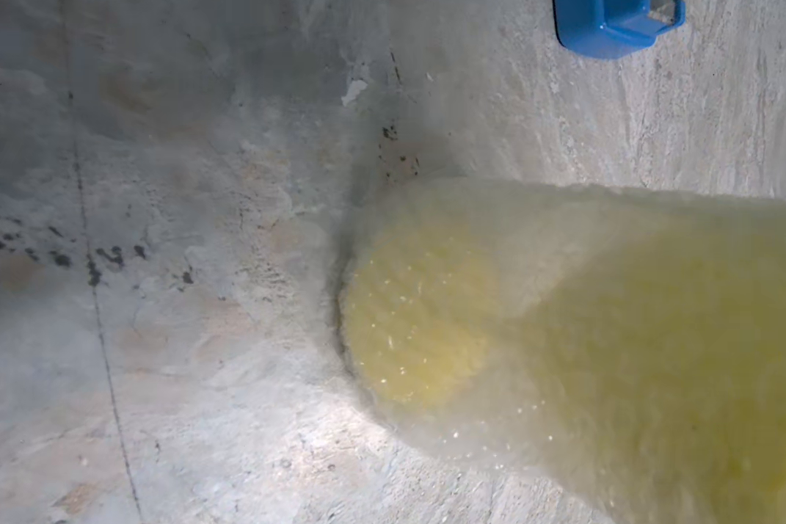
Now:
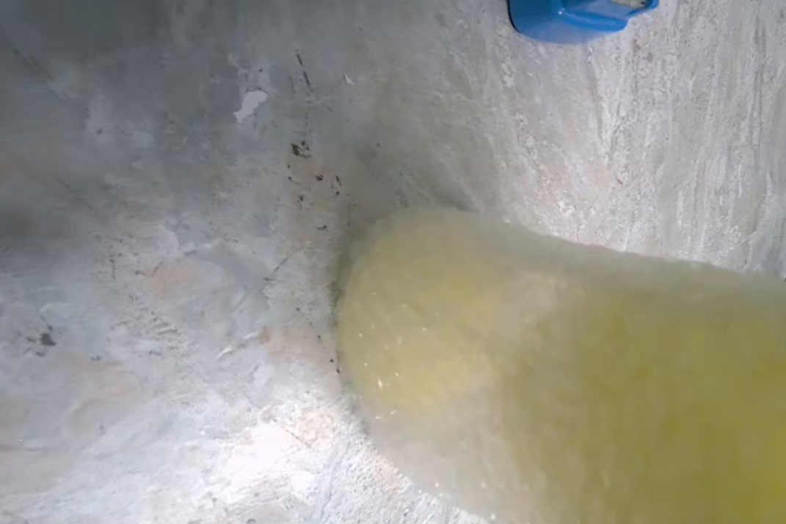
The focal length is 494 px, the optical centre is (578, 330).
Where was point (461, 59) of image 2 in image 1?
[517, 66]
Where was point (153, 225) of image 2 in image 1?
[274, 187]
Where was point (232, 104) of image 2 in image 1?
[340, 90]
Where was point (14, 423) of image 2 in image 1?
[156, 348]
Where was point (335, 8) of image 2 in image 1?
[421, 16]
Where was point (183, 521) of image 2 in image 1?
[277, 458]
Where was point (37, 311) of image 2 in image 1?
[183, 252]
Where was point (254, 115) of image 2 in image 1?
[356, 100]
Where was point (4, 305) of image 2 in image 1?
[159, 244]
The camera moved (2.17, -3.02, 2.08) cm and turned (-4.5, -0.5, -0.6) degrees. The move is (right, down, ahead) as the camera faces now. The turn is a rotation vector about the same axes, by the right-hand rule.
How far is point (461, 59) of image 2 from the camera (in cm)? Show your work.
In image 1: (517, 66)
Lens distortion: small, but non-square pixels can throw off triangulation
Estimated depth ≈ 19.5 cm
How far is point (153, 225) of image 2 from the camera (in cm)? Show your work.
In image 1: (274, 187)
Lens distortion: small, but non-square pixels can throw off triangulation
Estimated depth ≈ 13.9 cm
